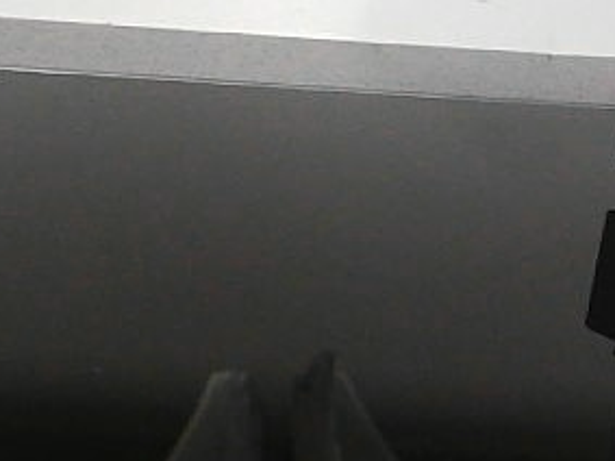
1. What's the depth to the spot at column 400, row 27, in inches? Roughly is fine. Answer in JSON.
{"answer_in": 22}
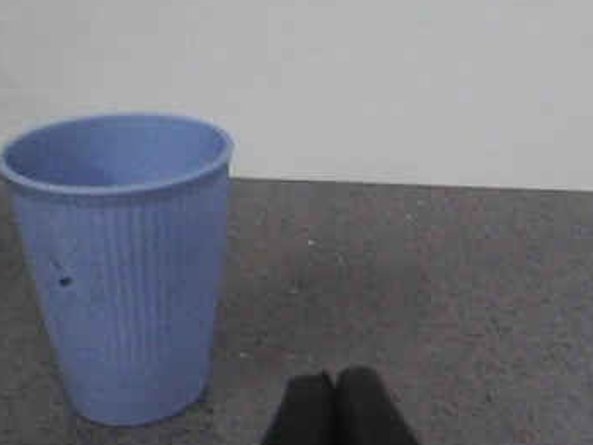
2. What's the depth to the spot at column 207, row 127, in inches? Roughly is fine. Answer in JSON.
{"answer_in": 13}
